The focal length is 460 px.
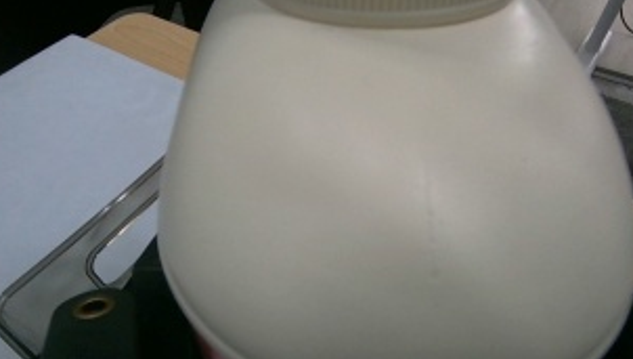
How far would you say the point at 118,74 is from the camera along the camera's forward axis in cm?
37.7

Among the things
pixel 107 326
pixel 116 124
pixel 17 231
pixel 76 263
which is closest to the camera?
pixel 107 326

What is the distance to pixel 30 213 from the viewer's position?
0.284m

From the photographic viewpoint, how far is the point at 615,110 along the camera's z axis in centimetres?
127.4

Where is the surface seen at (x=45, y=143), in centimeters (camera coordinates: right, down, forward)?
(-19.5, -2.6, 32.5)

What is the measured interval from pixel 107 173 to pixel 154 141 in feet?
0.126

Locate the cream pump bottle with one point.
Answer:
(393, 202)

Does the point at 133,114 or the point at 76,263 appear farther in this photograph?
the point at 133,114

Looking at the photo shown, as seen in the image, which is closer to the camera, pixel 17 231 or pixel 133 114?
pixel 17 231

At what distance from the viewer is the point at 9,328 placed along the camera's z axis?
15.9 centimetres

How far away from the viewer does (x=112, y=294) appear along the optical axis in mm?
72

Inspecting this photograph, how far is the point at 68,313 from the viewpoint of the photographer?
68mm

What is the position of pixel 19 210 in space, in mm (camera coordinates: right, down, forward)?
(-189, 20, 286)

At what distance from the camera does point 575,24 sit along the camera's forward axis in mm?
1537

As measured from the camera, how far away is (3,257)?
264mm

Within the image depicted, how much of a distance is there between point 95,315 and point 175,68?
0.364 metres

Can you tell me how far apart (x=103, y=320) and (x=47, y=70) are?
0.387 metres

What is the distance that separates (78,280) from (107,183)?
12.8cm
